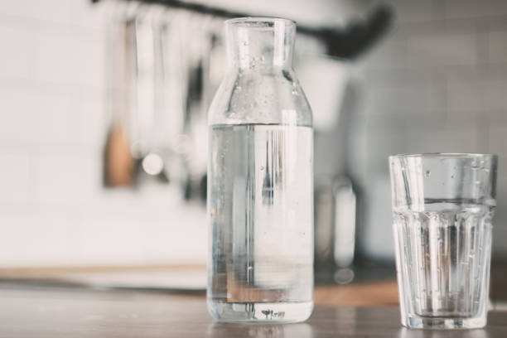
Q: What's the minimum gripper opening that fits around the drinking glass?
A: ~3.1 inches
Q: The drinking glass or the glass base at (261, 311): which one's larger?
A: the drinking glass
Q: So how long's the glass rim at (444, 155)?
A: ~3.4 inches
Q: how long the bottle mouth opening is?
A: ~2.4 inches
